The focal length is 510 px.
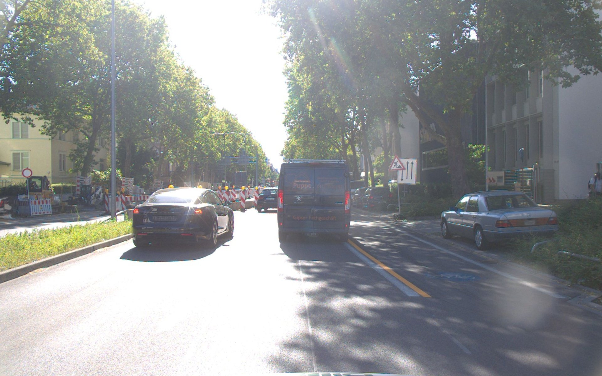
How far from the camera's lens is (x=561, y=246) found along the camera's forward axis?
1044cm

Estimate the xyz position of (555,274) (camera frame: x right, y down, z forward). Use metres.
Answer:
(4.58, 1.57, 9.30)

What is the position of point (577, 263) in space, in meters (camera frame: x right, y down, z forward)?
(4.56, 1.26, 8.48)

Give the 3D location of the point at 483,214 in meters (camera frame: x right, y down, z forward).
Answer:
(4.57, 0.73, 13.01)

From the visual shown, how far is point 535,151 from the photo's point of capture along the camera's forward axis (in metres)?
34.1

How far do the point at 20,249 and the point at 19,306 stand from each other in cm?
402

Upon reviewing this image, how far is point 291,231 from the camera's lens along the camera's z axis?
44.2ft

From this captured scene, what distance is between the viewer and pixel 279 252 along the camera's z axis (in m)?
11.8

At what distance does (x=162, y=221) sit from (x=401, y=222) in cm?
1309

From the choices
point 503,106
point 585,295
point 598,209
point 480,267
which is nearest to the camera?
point 585,295

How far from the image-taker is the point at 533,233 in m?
11.2

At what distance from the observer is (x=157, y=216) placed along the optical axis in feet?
37.2

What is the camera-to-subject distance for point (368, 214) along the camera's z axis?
2891cm

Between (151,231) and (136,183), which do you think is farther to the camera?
(136,183)

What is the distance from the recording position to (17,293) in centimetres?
726

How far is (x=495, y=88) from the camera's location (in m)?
41.0

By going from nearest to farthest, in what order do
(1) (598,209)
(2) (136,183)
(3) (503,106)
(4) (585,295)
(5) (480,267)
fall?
(4) (585,295) < (5) (480,267) < (1) (598,209) < (3) (503,106) < (2) (136,183)

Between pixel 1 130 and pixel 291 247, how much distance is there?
5866 cm

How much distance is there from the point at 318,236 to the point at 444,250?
128 inches

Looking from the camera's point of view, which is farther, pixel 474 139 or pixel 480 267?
pixel 474 139

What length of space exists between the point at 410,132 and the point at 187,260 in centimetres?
6891

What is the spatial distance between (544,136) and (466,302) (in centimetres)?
2881

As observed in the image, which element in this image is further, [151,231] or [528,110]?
[528,110]
